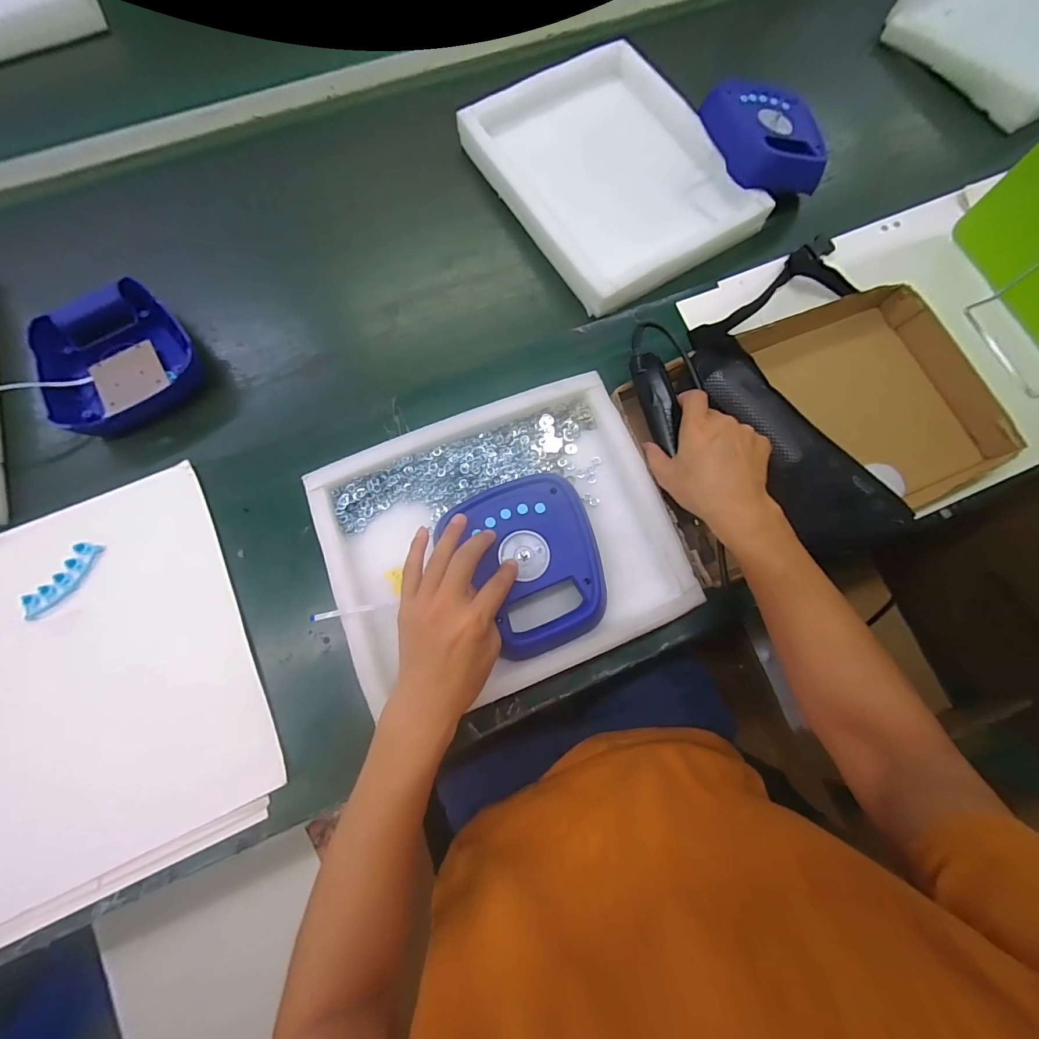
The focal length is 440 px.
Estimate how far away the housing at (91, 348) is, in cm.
53.9
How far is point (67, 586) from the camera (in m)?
0.478
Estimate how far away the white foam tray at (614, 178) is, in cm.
62.0
